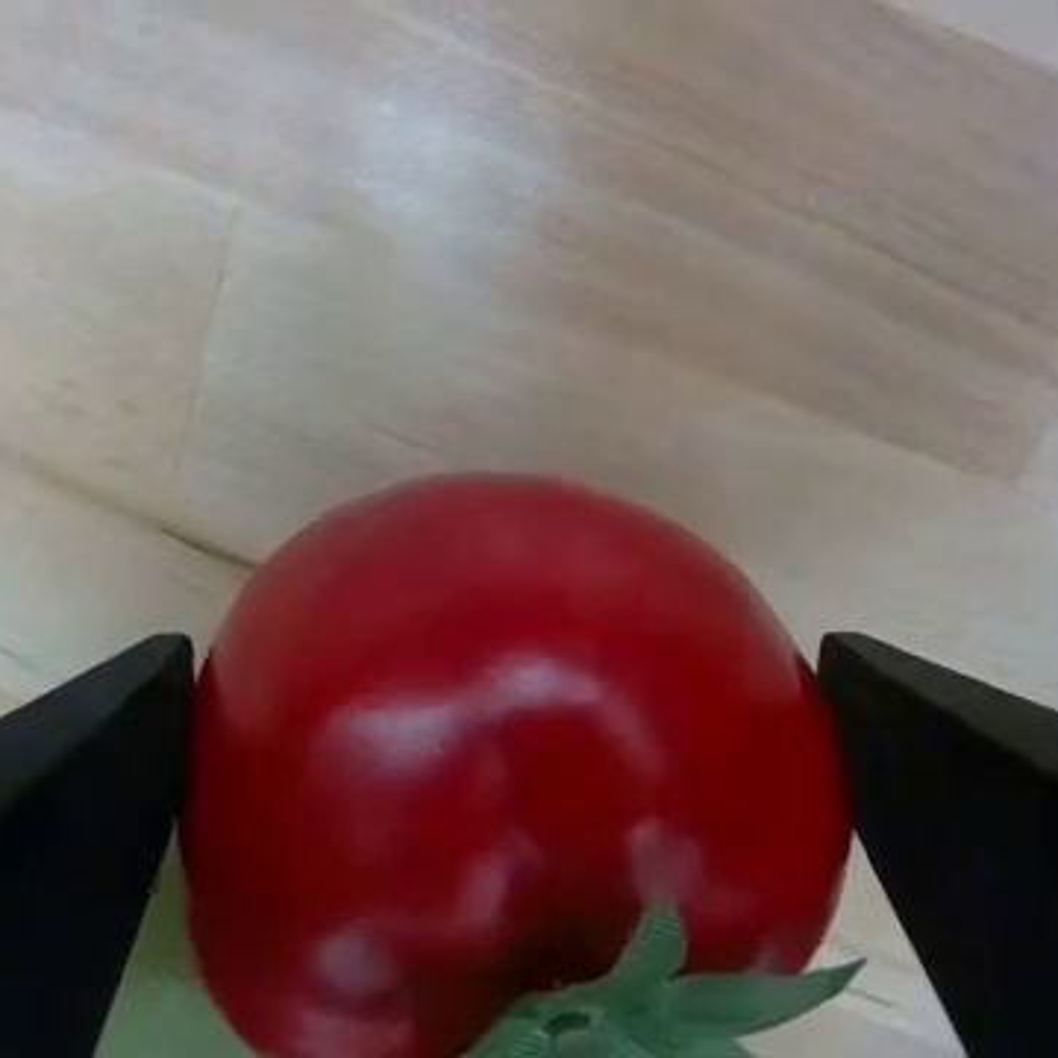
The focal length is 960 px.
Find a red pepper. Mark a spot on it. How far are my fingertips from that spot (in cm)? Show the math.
Where the fingertips would meet: pixel (534, 688), depth ≈ 10.9 cm
Red pepper: pixel (515, 768), depth ≈ 7.7 cm
Ahead = object depth − fingertip depth = 7.7 − 10.9 = -3.2 cm
Right of the fingertips ≈ -0.5 cm
Down from the fingertips ≈ 0.1 cm
Total distance = √(ahead² + right² + down²) = √((-3.2)² + (-0.5)² + 0.1²) = 3.2 cm
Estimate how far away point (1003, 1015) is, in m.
0.079
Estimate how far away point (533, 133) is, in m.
0.112
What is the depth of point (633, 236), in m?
0.114
